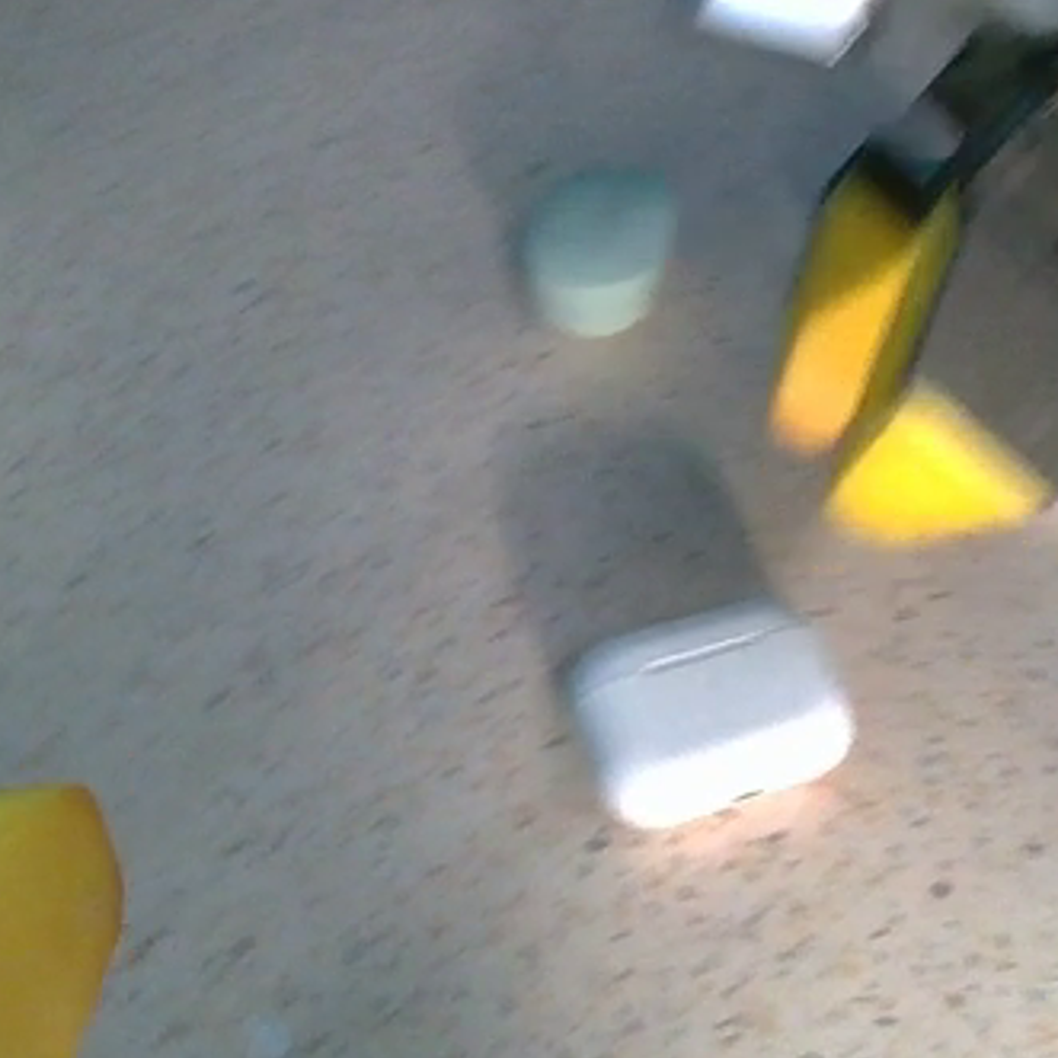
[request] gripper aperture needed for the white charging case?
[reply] 0.056 m
